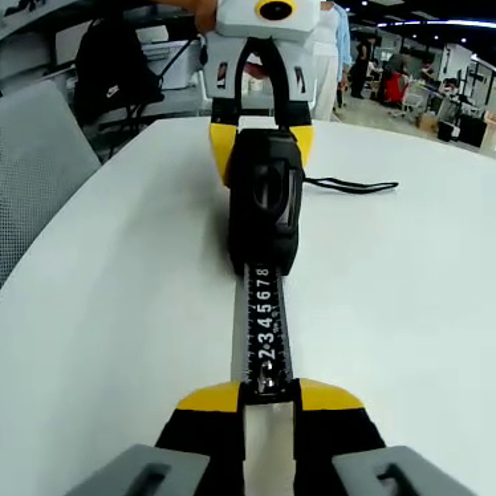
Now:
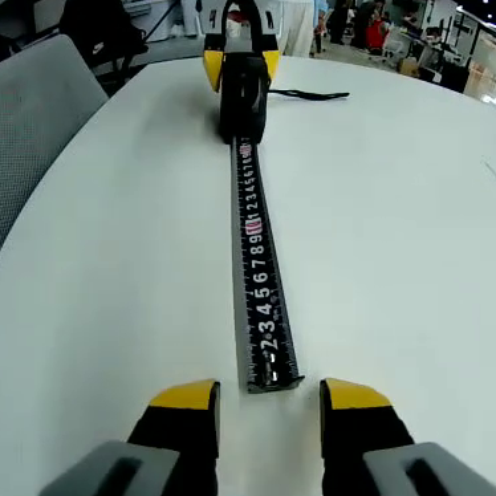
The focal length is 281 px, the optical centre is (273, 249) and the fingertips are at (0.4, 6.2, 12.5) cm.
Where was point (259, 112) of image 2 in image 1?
[288, 229]
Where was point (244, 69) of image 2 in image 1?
[266, 159]
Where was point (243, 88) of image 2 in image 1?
[265, 191]
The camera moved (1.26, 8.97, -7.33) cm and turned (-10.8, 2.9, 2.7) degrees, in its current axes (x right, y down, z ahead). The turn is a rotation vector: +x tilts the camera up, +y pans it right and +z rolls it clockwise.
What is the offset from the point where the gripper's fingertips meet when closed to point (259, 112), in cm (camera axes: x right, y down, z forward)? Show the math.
In image 1: (288, 229)
Lens distortion: too large to triangulate
Depth ≈ 24.7 cm
Right of the camera ≈ -1.4 cm
Down from the camera ≈ -13.2 cm
Offset = (right, down, depth) − fingertips = (-1.4, -13.2, 24.7) − (0.4, 6.2, 12.5) = (-1.8, -19.4, 12.2) cm
Is that point where the fingertips would close? no
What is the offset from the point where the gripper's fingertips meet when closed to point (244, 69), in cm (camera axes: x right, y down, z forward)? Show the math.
In image 1: (266, 159)
Lens distortion: too large to triangulate
Depth ≈ 22.6 cm
Right of the camera ≈ -2.8 cm
Down from the camera ≈ -17.0 cm
Offset = (right, down, depth) − fingertips = (-2.8, -17.0, 22.6) − (0.4, 6.2, 12.5) = (-3.2, -23.2, 10.1) cm
Is that point where the fingertips would close? no
